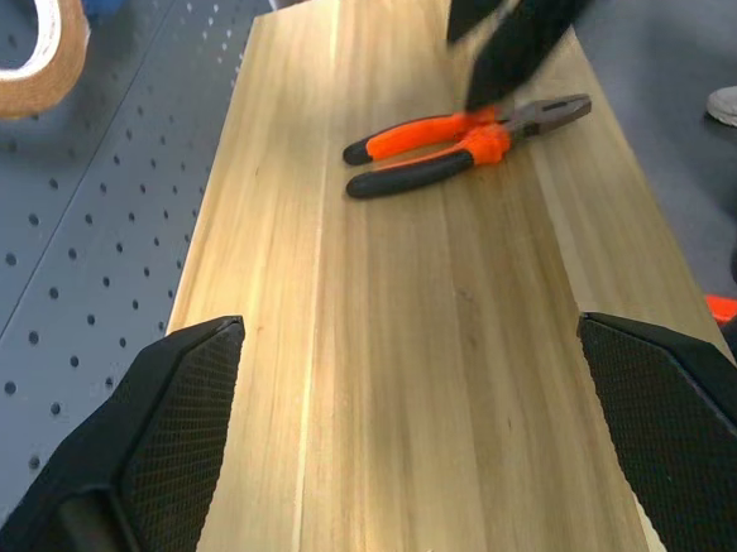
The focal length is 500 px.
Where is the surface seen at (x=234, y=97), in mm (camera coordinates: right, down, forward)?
(-123, -163, 461)

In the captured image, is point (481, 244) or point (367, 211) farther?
point (367, 211)

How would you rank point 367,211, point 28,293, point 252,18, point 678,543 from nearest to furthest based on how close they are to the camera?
point 678,543 < point 28,293 < point 367,211 < point 252,18

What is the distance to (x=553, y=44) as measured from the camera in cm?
19.8

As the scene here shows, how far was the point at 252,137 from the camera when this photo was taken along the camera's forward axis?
0.415 m

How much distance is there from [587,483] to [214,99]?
396mm

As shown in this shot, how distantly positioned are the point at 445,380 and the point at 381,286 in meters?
0.070

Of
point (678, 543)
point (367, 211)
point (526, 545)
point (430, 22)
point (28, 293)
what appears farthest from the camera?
point (430, 22)

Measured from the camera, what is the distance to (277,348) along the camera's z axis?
0.278 m

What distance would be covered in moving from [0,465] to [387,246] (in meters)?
0.210

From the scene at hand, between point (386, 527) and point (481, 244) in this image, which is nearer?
point (386, 527)

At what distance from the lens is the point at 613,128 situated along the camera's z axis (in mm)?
304

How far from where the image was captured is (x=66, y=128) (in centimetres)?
26.7

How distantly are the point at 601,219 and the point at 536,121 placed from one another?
79mm

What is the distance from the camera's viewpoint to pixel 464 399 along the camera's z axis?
22.9 centimetres

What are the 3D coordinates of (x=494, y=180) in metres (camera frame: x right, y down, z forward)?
(0.077, -0.058, 0.305)

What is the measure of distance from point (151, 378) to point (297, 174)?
30.7cm

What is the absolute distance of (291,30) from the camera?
20.12 inches

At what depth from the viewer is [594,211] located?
0.886 feet

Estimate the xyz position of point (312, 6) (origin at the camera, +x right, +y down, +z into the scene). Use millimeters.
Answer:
(-58, -284, 529)

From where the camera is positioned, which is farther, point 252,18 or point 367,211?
point 252,18

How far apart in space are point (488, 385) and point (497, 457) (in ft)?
0.110

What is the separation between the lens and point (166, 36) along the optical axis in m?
0.379
